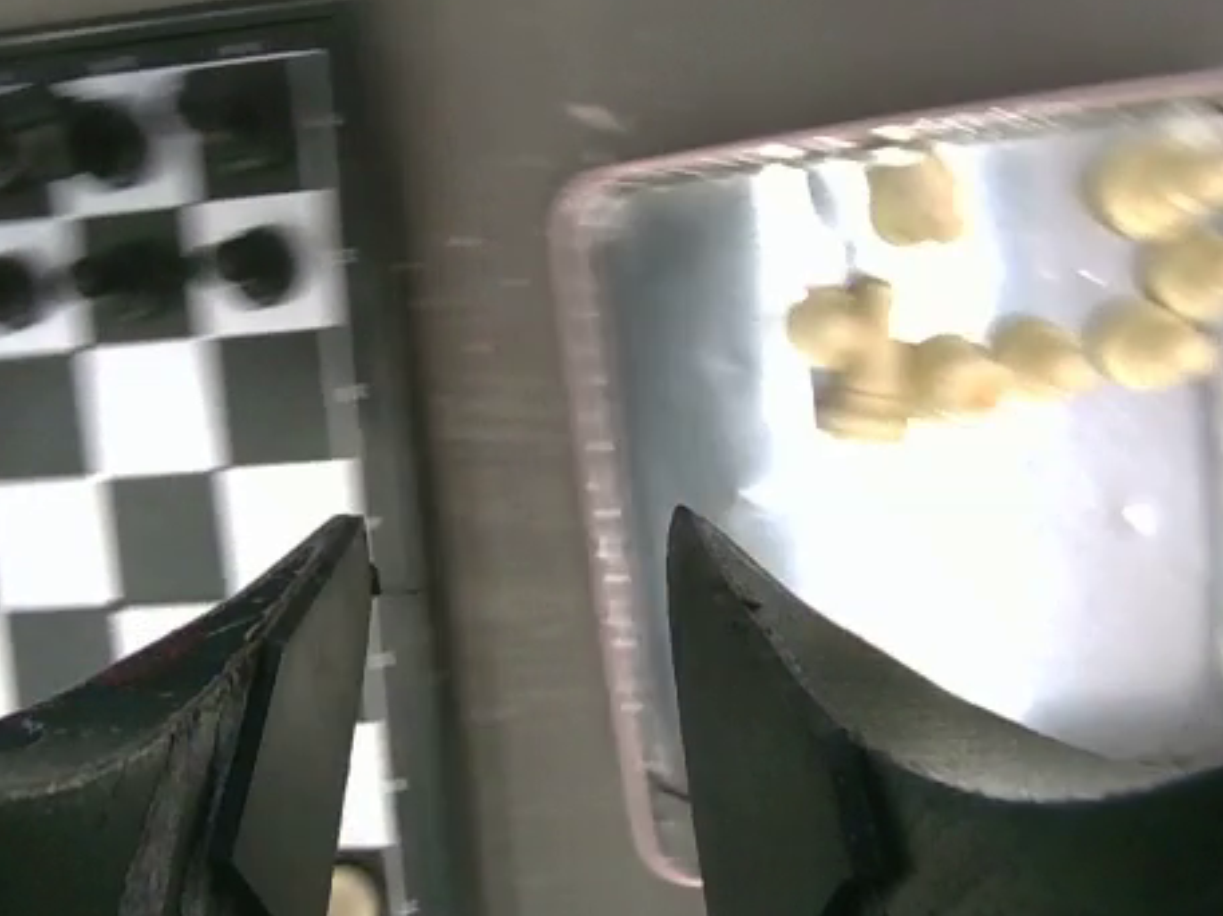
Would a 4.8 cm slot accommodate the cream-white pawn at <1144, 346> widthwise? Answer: yes
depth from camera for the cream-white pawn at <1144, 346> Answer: 25.5 cm
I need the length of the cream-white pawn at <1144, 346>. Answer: 3.0 cm
